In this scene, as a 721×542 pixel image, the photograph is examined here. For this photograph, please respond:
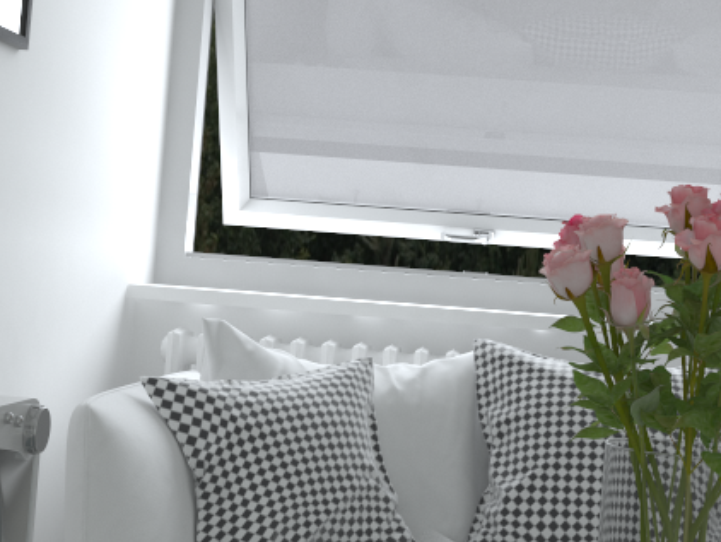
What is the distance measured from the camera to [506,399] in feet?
9.18

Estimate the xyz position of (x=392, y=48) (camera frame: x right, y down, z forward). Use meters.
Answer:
(0.07, -0.52, 3.55)

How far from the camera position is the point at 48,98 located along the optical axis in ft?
8.61

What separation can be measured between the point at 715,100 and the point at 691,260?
6.78 feet

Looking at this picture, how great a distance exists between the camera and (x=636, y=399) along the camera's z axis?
159 centimetres

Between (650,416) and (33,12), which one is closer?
(650,416)

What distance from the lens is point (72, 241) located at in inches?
111

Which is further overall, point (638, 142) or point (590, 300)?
point (638, 142)

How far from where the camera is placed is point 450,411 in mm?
2811

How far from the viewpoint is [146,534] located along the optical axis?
230cm

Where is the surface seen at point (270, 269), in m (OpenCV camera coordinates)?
(-0.20, 0.00, 3.40)

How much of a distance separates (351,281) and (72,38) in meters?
0.93

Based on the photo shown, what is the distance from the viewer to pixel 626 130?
11.7 ft

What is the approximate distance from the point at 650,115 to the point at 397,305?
84cm

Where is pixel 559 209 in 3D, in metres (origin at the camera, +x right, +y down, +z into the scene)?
(0.49, -0.15, 3.70)

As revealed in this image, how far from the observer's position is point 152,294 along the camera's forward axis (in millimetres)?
3222

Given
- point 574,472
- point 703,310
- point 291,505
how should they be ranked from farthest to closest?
1. point 574,472
2. point 291,505
3. point 703,310

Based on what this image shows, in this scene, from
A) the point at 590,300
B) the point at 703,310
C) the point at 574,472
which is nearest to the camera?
the point at 703,310

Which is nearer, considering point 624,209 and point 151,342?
point 151,342

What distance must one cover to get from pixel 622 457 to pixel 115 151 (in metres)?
1.68

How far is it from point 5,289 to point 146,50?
0.88m

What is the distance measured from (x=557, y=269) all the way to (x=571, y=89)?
6.72 ft

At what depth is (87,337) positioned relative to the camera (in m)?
2.97
